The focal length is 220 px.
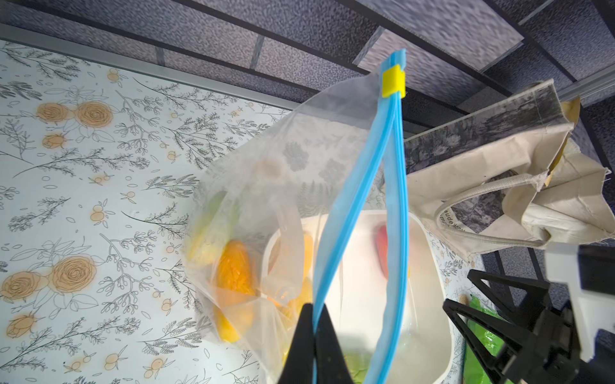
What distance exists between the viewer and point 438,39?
40.4 cm

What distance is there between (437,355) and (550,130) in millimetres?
400

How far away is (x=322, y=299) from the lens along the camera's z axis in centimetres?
8.4

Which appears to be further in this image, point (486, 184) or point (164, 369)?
point (486, 184)

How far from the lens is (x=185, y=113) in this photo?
36.6 centimetres

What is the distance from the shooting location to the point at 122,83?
0.335 metres

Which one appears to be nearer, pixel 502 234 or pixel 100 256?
pixel 100 256

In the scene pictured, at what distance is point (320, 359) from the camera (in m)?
0.065

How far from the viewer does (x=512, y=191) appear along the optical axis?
397mm

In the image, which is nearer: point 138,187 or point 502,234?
point 138,187

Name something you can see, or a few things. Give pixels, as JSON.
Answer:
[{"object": "clear crinkly zip-top bag", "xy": [292, 173]}, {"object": "orange mango", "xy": [234, 269]}, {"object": "paler yellow-green mango", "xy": [214, 232]}, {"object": "light-blue zipper strip", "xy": [393, 159]}, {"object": "small yellow slider", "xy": [393, 81]}]

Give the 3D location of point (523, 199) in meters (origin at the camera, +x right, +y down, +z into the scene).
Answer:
(0.374, 0.015, 0.379)

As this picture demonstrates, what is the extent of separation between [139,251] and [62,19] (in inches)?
13.09

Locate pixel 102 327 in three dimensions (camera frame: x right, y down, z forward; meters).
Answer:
(-0.246, 0.151, 0.254)

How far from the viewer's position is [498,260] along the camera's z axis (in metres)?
0.674

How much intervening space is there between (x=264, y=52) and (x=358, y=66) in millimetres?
190

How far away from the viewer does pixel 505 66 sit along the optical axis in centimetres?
48.4

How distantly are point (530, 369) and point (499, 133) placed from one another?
1.245 ft
